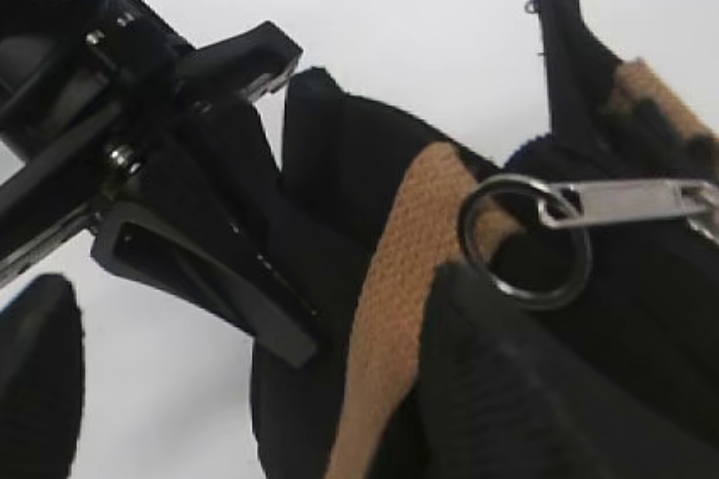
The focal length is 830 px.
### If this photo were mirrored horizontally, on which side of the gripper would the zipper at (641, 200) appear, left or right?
left

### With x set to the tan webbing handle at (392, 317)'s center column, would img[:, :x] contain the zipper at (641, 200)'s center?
no

